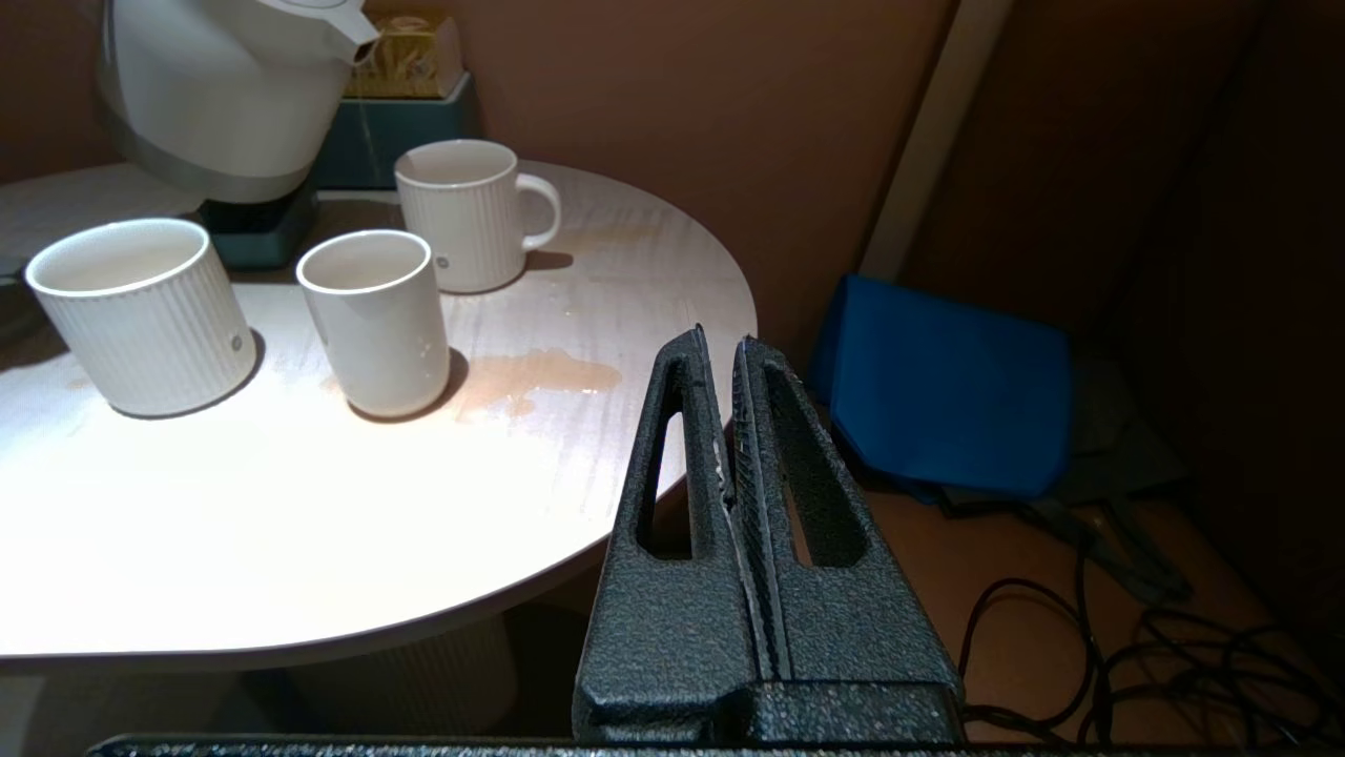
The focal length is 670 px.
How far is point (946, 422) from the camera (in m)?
0.802
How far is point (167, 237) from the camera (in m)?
0.435
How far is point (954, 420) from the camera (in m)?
0.804
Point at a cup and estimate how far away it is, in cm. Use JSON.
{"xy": [469, 201], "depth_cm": 50.9}
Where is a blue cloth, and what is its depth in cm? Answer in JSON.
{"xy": [936, 371], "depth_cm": 82.6}
